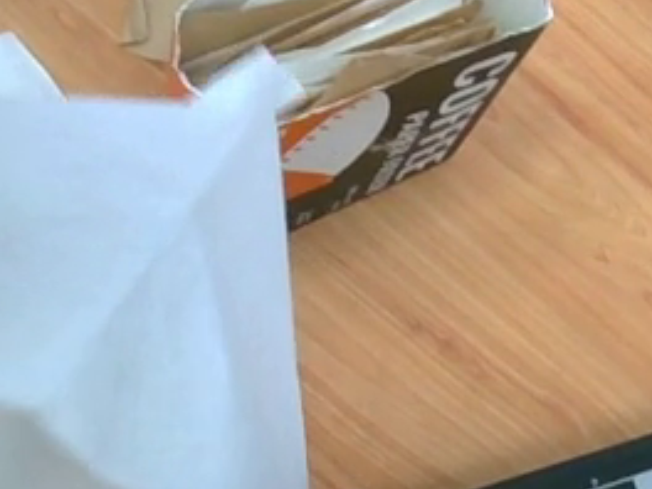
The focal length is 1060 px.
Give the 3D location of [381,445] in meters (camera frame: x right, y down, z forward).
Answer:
(0.025, 0.092, 0.473)

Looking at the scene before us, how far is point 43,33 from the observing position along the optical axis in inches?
20.09

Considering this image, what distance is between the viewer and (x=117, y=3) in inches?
20.62

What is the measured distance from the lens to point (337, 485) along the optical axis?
0.46m

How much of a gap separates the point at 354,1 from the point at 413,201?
0.13m

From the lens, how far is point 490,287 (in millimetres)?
512

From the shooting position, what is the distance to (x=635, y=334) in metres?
0.52

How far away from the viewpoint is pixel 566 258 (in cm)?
52.6

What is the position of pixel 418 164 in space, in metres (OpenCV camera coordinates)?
(0.044, -0.036, 0.505)

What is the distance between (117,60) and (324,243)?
0.425 ft

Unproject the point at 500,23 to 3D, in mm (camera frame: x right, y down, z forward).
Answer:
(67, -84, 421)

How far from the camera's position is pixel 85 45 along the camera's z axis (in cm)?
51.3

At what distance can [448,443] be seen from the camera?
1.574 ft

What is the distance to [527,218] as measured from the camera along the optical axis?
52.9 centimetres
